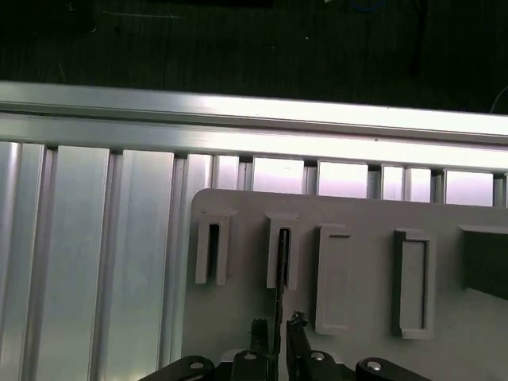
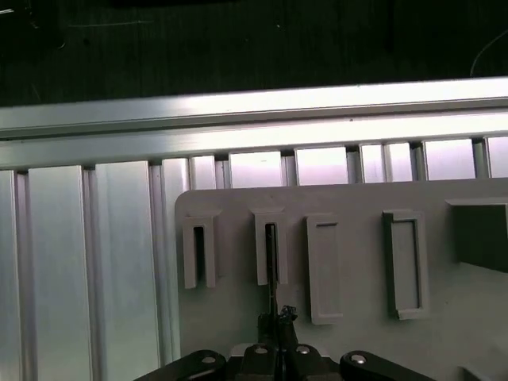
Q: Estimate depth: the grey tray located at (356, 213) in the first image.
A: 18.4 cm
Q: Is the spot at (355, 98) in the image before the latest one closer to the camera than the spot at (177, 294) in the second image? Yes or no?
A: no
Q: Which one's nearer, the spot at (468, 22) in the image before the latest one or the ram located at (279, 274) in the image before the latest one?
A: the ram located at (279, 274) in the image before the latest one
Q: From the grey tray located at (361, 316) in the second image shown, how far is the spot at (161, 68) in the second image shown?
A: 100.4 cm
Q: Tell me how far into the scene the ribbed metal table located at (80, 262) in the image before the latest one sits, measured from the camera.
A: 18.4 cm
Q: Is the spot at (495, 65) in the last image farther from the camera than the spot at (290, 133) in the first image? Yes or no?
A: yes
